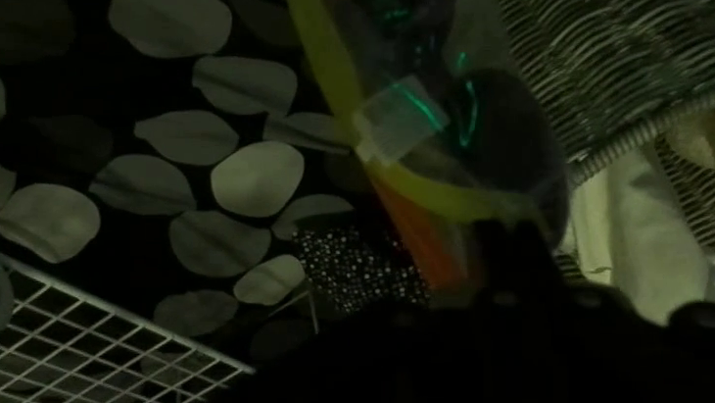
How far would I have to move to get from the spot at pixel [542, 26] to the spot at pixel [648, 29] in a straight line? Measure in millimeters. Somewhere around 56mm.
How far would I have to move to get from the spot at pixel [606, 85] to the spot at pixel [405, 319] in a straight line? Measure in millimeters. Somewhere around 224mm.
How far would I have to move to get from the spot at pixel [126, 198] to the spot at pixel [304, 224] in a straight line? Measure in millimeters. Somewhere around 165mm.
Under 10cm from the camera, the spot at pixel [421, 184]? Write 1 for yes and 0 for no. 0
